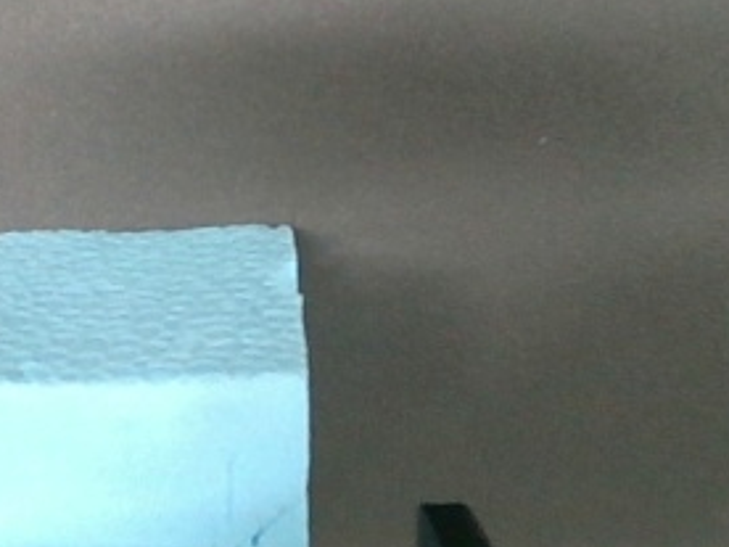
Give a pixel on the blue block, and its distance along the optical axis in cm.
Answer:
(75, 511), 11.6 cm

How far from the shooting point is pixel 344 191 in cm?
17.0

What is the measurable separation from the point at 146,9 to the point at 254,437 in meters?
0.076

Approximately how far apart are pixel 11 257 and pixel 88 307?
28mm

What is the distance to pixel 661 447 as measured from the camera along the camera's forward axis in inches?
7.55

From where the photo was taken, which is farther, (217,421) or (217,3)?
(217,3)

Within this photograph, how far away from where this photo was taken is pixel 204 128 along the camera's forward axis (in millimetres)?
164

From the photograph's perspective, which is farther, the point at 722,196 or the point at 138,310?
the point at 722,196

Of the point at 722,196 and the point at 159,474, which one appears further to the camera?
the point at 722,196

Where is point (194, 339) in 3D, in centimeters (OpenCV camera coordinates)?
(-2.1, 0.8, 12.3)

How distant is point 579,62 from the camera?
16.8 centimetres

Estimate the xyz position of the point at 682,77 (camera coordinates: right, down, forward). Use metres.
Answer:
(0.050, -0.032, 0.171)

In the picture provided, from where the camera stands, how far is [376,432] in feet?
0.607

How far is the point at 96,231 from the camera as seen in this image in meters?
0.167

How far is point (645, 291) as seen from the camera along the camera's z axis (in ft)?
0.597

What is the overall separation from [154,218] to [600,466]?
90 mm

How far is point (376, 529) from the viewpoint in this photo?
7.52 inches

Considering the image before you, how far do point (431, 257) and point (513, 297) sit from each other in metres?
0.016
